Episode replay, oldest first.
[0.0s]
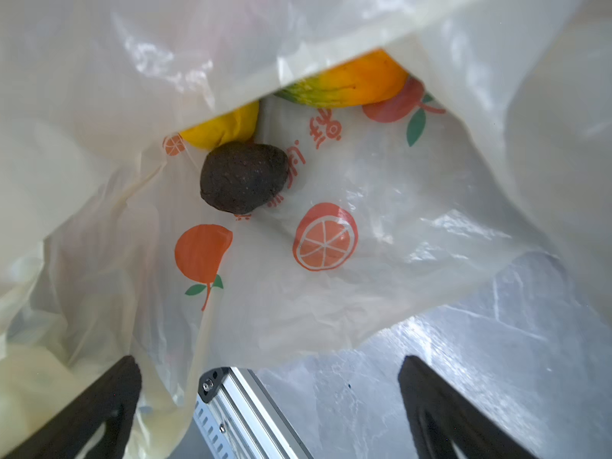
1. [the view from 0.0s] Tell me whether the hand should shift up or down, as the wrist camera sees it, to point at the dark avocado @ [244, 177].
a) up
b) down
a) up
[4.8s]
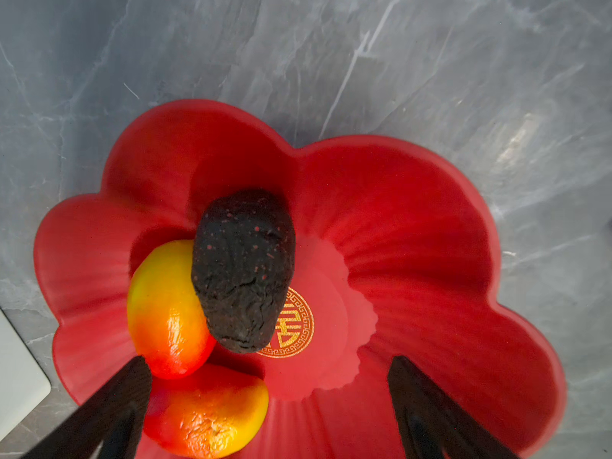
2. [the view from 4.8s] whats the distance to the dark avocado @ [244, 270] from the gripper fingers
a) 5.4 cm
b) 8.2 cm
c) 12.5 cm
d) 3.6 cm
d) 3.6 cm
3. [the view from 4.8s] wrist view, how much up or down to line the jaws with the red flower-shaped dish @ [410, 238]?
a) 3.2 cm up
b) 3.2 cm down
a) 3.2 cm up
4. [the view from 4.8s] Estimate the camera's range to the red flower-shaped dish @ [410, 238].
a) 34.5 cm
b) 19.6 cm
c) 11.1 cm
c) 11.1 cm
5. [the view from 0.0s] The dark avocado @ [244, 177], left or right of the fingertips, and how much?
2.0 cm left.
